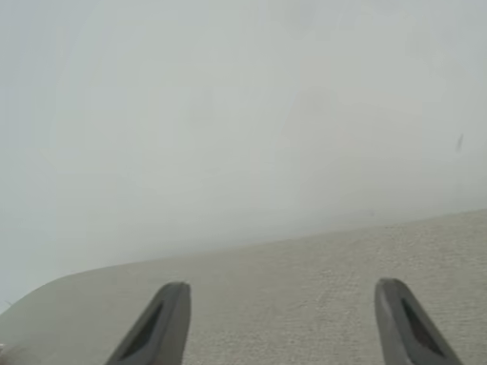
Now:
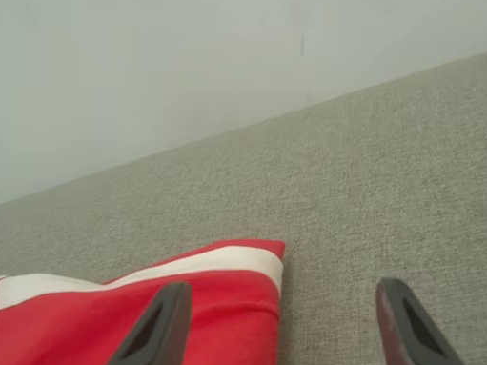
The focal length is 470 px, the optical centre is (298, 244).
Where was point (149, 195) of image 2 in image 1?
[315, 295]
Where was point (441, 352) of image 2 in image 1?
on the gripper
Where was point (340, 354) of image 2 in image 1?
out of view
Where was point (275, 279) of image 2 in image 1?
out of view
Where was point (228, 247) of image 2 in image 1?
out of view
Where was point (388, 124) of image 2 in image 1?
out of view
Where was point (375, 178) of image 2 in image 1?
out of view
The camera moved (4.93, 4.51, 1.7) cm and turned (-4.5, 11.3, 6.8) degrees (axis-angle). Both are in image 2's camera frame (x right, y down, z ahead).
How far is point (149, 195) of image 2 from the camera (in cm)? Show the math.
Same point in image 1: (315, 295)
Lens distortion: small
With the camera's turn undone = (315, 295) rotated by (4.5, -11.3, -6.8) degrees = (226, 261)
Disparity in x = 226 - 149 = 77 px
Pixels from centre = 226 - 298 = -72 px
Depth = (focal length * move right - pixels from centre * move ahead) / disparity = (470 * 4.93 - (-72) * 1.7) / 77 = (2317.1 - (-122.4)) / 77 = 2439.5 / 77 = 31.7 cm
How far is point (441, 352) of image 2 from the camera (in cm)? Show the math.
Same point in image 1: it moves with the camera, so can't triangulate
Depth: about 8.4 cm
